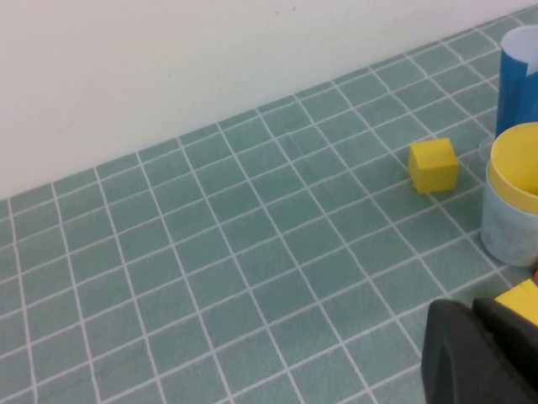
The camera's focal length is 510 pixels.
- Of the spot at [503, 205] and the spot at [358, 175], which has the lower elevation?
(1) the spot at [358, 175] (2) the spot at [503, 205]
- (1) the spot at [358, 175]
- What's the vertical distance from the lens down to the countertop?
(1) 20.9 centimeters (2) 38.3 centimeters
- (2) 38.3 centimeters
